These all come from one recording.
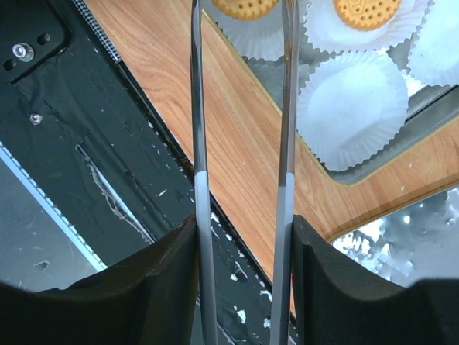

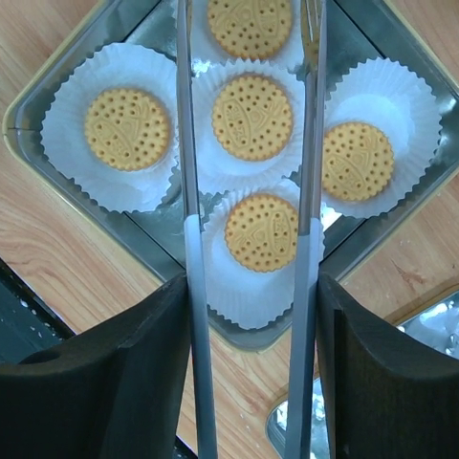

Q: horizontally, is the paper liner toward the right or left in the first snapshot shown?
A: right
